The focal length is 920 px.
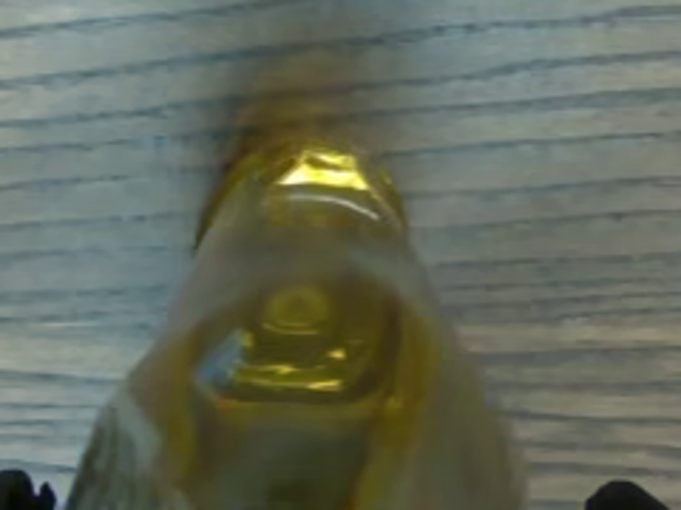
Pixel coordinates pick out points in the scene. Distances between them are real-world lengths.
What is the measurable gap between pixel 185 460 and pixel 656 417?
0.164 meters

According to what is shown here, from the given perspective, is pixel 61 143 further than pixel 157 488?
Yes

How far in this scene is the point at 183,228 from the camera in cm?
20.3

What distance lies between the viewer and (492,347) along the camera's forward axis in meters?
0.212

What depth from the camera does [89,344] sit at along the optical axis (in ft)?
0.686

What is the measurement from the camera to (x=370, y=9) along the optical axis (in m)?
0.193

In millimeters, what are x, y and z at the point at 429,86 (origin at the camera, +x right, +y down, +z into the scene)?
(19, -37, 197)

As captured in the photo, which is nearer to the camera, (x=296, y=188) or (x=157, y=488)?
(x=157, y=488)

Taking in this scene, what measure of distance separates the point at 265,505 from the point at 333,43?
13.6 cm

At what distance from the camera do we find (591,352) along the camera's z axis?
21.4 centimetres

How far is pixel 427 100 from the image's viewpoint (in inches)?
7.80

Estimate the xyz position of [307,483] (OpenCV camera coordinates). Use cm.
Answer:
(-0.3, 1.9, 7.8)

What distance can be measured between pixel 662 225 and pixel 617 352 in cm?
3.1

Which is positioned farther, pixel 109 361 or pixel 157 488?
pixel 109 361

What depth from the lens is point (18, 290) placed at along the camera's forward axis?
0.205m

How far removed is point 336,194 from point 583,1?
0.067 meters

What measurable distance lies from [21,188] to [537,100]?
0.114 m

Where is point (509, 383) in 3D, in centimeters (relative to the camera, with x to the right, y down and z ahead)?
(3.9, 2.9, 21.5)

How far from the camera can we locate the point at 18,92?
19.5 centimetres

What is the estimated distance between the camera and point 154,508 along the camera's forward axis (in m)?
0.078

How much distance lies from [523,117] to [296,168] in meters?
0.051
